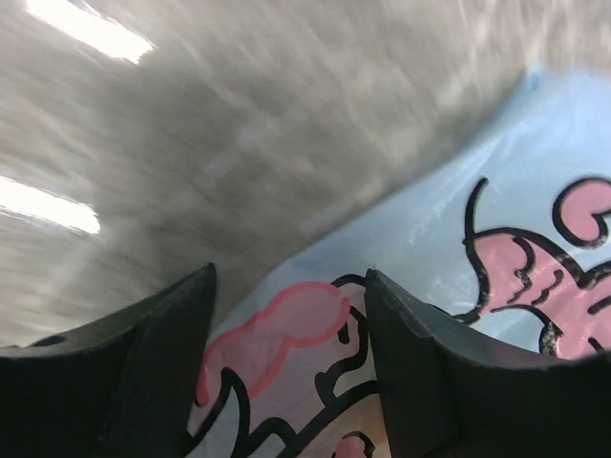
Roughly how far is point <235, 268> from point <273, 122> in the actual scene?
~2.4 inches

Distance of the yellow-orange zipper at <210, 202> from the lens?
The camera can't see the yellow-orange zipper from here.

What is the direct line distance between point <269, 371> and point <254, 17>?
~5.3 inches

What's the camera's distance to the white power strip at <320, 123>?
This image doesn't seem to have a white power strip in it.

